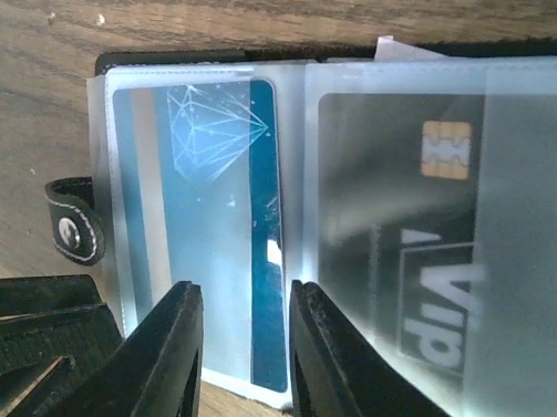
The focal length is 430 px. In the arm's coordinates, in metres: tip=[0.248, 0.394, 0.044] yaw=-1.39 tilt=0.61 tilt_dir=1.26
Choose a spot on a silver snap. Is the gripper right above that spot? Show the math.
Silver snap: at (68, 229)
Where the gripper would land: (283, 277)
Error right in the image ≈ -0.064 m
Error up in the image ≈ 0.006 m
Image right, in the arm's axes = (cos(yaw), sin(yaw)) = (cos(-1.39), sin(-1.39)) = (0.180, -0.984)
Image up, in the arm's axes = (-sin(yaw), cos(yaw)) = (0.984, 0.180)
Move = error right × image right + error up × image up = -0.064 × (0.180, -0.984) + 0.006 × (0.984, 0.180) = (-0.006, 0.064) m
New position = tip + move = (0.248, 0.394) + (-0.006, 0.064) = (0.242, 0.458) m
Distance to move = √((-0.006)² + 0.064²) = 0.064 m
Lined up (within 0.02 m)? 0.064 ≥ 0.02, so no
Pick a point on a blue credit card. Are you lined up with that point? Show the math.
Blue credit card: at (198, 153)
Where the gripper would land: (283, 277)
Error right in the image ≈ -0.026 m
Error up in the image ≈ 0.030 m
Image right, in the arm's axes = (cos(yaw), sin(yaw)) = (cos(-1.39), sin(-1.39)) = (0.180, -0.984)
Image up, in the arm's axes = (-sin(yaw), cos(yaw)) = (0.984, 0.180)
Move = error right × image right + error up × image up = -0.026 × (0.180, -0.984) + 0.030 × (0.984, 0.180) = (0.025, 0.031) m
New position = tip + move = (0.248, 0.394) + (0.025, 0.031) = (0.273, 0.425) m
Distance to move = √(0.025² + 0.031²) = 0.040 m
Lined up (within 0.02 m)? 0.040 ≥ 0.02, so no
